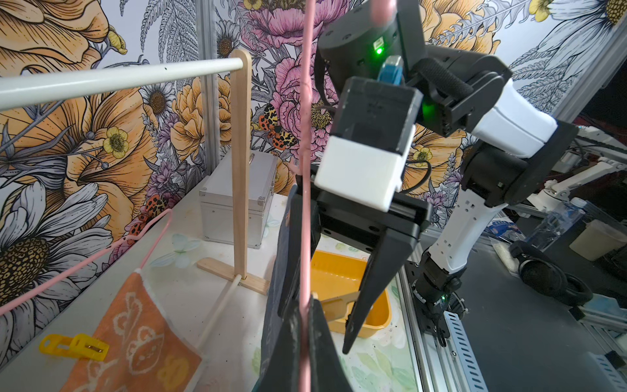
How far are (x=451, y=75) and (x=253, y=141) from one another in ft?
2.351

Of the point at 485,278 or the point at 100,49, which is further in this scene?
the point at 485,278

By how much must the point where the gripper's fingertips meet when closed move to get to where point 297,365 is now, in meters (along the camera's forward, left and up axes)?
(-0.033, 0.003, 0.004)

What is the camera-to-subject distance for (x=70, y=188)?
1.320 feet

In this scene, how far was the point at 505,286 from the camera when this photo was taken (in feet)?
2.260

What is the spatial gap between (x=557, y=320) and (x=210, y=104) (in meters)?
1.222

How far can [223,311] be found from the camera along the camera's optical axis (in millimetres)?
481

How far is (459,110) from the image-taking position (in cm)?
18.8

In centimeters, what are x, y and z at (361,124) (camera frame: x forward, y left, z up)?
(8.6, -2.1, 2.4)

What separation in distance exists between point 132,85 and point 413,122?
19.3 cm

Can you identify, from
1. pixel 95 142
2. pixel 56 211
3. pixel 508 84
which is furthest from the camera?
pixel 95 142

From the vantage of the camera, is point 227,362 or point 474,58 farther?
point 227,362

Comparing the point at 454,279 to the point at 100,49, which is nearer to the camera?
the point at 100,49

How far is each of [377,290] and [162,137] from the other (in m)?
0.661

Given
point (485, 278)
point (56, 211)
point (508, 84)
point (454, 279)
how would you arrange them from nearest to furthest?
point (508, 84) → point (56, 211) → point (454, 279) → point (485, 278)

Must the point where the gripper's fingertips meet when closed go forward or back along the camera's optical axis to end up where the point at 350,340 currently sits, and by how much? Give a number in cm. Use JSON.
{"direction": "forward", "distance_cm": 5.0}

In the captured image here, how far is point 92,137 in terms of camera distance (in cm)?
41.9

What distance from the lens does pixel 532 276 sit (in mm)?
693

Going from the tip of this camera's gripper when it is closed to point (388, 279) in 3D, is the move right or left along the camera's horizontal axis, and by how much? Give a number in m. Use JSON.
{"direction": "right", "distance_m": 0.053}

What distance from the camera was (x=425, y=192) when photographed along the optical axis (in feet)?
2.620

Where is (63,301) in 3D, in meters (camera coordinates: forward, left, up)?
(0.443, 0.491, -0.211)

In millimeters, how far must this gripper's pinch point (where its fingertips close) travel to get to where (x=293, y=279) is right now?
58

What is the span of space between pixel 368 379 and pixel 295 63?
2.493 ft

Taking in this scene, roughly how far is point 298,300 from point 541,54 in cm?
85.1

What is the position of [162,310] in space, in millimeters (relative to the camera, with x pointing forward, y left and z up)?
(307, 201, -158)

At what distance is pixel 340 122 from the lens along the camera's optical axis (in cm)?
8.9

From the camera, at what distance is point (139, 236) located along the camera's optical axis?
0.593 metres
